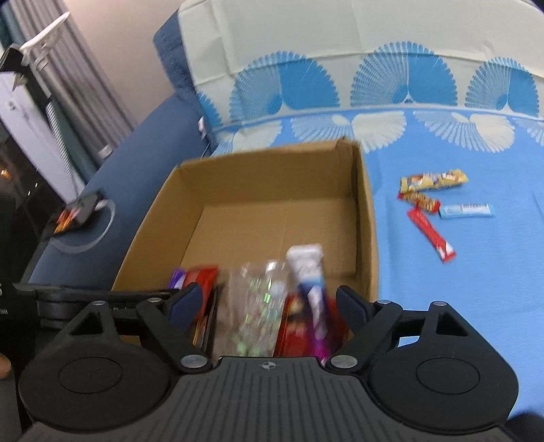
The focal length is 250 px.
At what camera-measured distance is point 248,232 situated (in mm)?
386

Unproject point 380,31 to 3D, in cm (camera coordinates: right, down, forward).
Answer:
(23.5, -41.7, 38.2)

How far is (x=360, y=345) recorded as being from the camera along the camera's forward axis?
0.064 metres

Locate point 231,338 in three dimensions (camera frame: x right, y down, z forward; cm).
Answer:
(-4.6, 12.9, 27.6)

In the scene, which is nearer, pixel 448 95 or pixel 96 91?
pixel 448 95

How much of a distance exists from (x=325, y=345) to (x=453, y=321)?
0.172 m

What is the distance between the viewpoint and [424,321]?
73 millimetres

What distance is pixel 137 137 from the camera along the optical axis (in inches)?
19.38

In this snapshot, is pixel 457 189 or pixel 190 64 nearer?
pixel 457 189

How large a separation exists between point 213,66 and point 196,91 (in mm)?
79

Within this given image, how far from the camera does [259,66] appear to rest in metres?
0.501

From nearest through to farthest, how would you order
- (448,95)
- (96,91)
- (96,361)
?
(96,361)
(448,95)
(96,91)

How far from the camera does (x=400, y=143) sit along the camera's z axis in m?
0.441

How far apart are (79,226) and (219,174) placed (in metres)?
0.240

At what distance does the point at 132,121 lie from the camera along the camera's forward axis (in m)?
0.891

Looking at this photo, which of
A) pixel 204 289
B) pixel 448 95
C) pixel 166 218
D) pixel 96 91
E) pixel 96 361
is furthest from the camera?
pixel 96 91

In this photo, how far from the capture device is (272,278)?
31.8 centimetres

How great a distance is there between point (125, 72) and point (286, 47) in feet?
2.209

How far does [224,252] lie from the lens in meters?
0.375

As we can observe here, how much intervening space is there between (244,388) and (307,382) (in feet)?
0.046

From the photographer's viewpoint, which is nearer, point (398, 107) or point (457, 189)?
point (457, 189)

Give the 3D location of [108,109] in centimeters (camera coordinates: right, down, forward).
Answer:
(-62.8, -45.7, 76.3)

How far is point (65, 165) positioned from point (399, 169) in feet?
2.893
